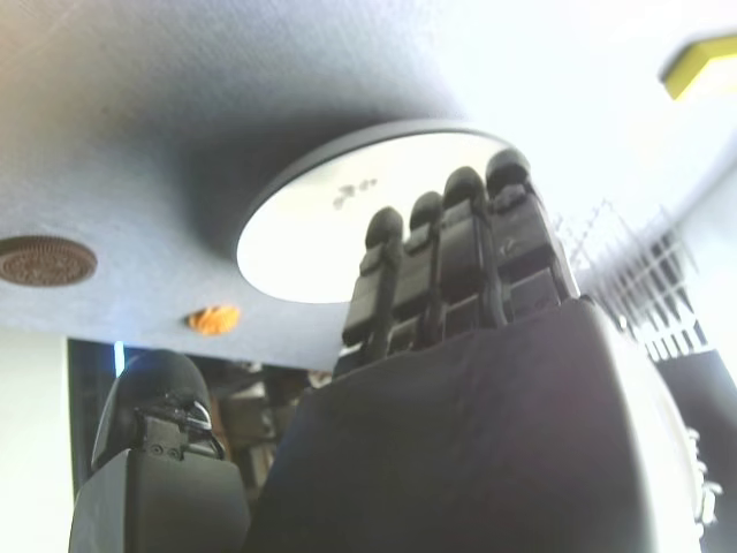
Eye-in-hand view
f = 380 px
Q: Calculate the distance from the surface at column 150, row 50 to the surface at column 400, row 23.
A: 9.3 cm
Q: Okay, how far behind the surface at column 137, row 195 does the surface at column 623, row 203 sit?
A: 21.6 cm
Q: The surface at column 135, row 287 is how far from the camera?
A: 26.0 cm
